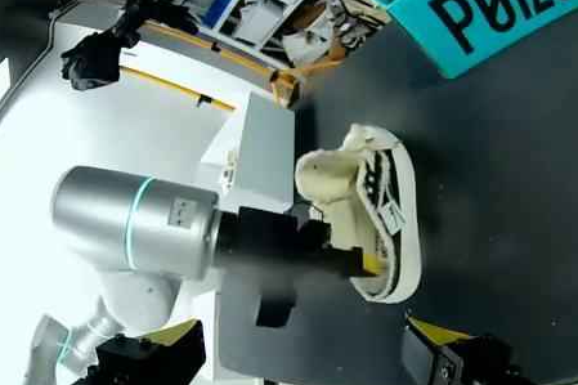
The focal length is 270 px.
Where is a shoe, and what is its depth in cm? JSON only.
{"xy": [359, 184], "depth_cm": 29.2}
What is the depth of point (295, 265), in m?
0.27
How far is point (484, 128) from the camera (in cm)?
26.8
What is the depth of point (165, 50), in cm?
164.4
